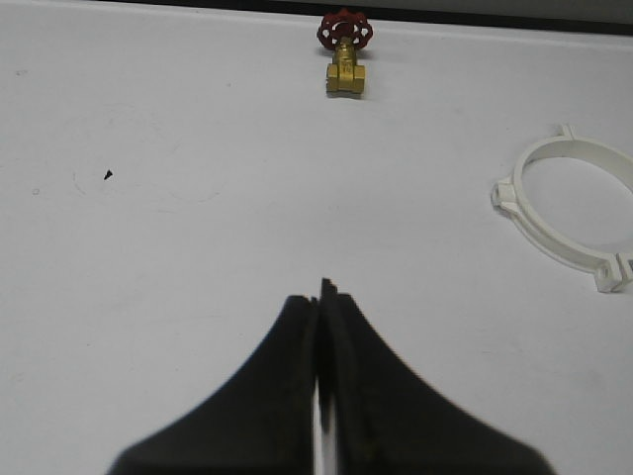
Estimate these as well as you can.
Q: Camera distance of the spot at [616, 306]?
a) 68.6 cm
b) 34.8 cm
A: b
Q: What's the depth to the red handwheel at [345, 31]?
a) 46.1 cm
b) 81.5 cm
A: a
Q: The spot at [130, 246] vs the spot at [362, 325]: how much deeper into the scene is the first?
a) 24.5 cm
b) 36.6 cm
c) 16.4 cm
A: a
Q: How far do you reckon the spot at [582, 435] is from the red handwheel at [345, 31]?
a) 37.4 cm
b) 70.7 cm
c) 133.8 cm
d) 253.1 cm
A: a
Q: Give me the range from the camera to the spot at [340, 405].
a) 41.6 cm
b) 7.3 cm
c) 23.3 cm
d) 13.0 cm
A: b
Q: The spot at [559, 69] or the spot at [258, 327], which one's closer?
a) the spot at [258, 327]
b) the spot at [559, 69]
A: a
